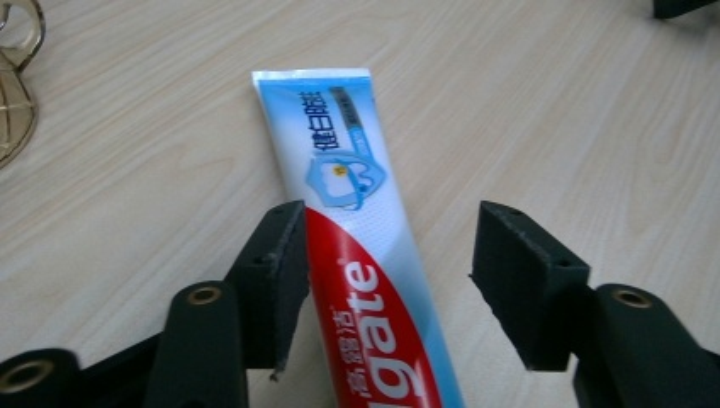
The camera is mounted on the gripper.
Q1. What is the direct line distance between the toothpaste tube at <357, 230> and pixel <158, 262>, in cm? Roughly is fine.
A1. 8

